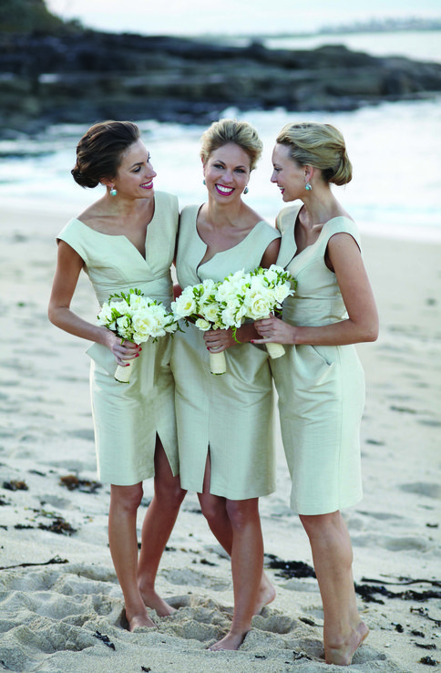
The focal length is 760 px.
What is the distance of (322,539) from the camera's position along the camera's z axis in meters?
3.56

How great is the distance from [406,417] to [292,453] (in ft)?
11.0

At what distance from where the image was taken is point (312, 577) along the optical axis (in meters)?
4.54

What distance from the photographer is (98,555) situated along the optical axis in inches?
174

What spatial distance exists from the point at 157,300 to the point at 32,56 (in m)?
44.9

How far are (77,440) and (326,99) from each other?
1408 inches

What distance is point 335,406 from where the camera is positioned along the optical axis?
3541mm

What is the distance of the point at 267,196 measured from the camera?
635 inches

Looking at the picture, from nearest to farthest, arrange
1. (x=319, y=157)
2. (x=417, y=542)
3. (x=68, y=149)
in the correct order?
1. (x=319, y=157)
2. (x=417, y=542)
3. (x=68, y=149)

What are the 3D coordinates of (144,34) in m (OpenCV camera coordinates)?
(-6.38, -25.33, 64.06)

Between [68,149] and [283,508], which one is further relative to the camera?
[68,149]

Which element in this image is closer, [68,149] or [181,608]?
[181,608]

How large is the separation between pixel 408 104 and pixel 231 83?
9.20m

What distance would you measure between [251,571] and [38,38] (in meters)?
53.5

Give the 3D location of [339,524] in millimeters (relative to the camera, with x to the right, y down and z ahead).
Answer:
(562, 889, 3609)

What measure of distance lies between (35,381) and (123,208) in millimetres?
3474

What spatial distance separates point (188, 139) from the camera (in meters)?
29.0

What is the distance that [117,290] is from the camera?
3.84m

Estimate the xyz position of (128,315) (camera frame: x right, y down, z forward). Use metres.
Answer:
(-0.42, -0.09, 3.44)

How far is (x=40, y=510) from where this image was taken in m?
4.77

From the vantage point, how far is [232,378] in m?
3.76

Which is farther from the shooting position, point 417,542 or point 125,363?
point 417,542

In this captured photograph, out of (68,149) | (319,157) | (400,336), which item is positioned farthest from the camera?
(68,149)
